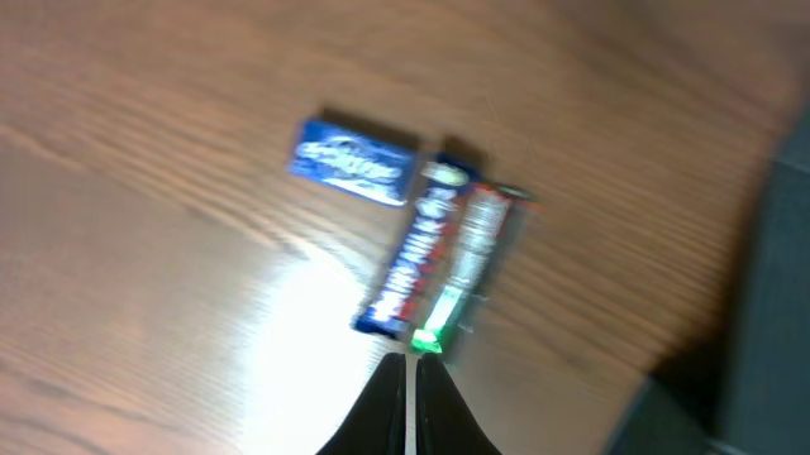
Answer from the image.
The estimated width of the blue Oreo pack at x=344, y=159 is four centimetres.
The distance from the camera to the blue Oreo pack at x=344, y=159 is twenty-seven centimetres.
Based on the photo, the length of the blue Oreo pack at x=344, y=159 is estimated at eight centimetres.
